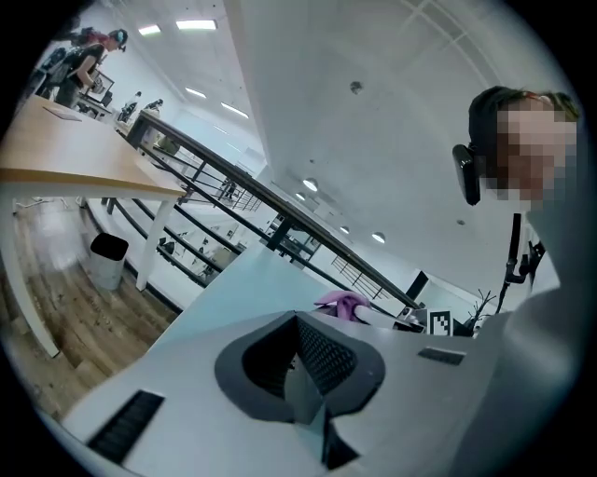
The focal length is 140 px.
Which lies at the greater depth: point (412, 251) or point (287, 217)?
point (412, 251)
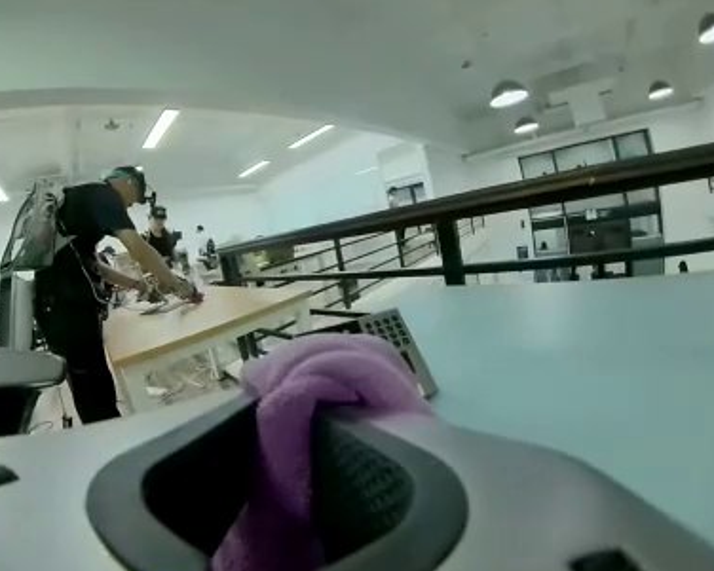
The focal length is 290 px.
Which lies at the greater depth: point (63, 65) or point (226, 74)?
point (226, 74)
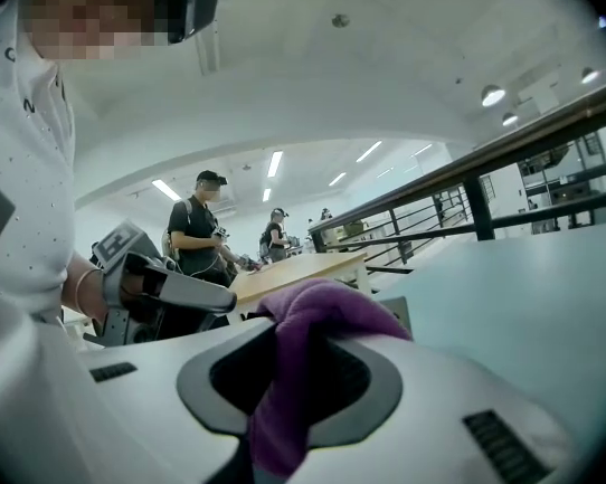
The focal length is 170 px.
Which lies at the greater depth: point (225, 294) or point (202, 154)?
point (202, 154)
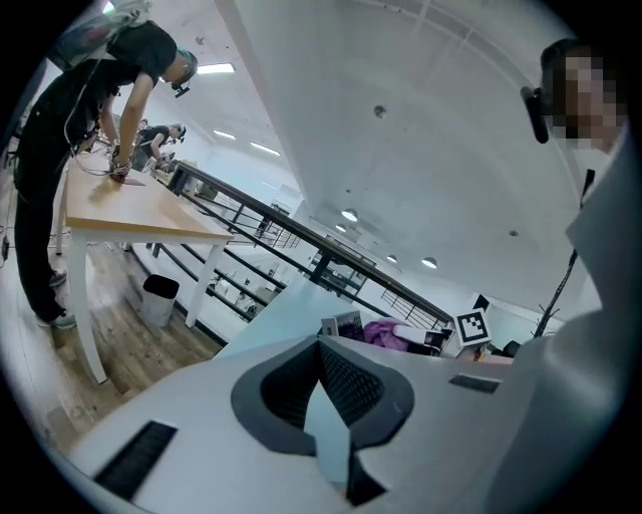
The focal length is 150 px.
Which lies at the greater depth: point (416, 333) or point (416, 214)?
point (416, 214)
